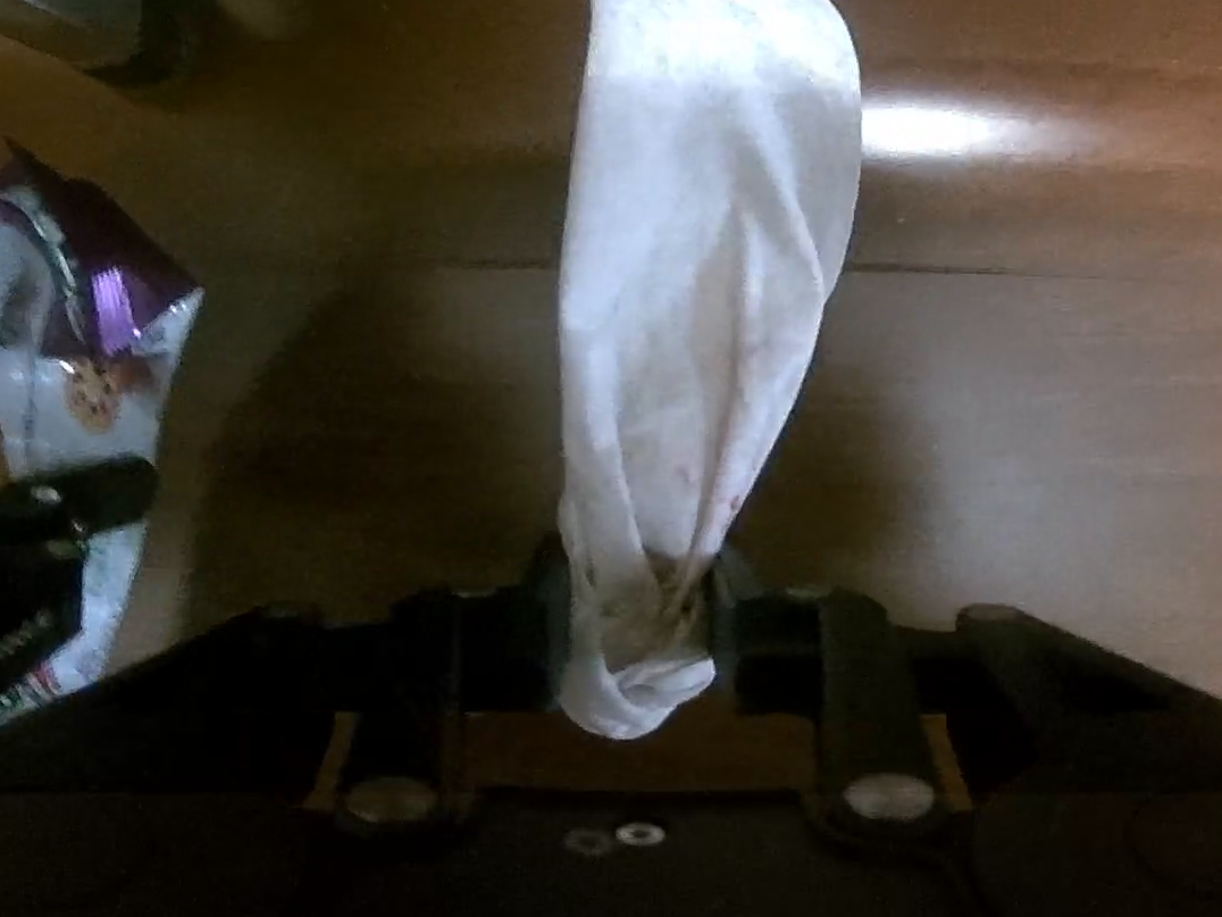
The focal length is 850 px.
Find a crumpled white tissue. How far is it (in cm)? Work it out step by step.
Position in the image: (708, 267)
Endpoints: (559, 331), (811, 361)
Size in pixels = √((811 - 559)² + (361 - 331)²) = 254 px
Physical size ≈ 3.8 cm
Distance = focal length × physical size / size in pixels = 850 × 3.8 / 254 = 12.7 cm
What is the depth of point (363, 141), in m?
0.219
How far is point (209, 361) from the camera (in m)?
0.227
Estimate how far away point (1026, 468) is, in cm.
18.3
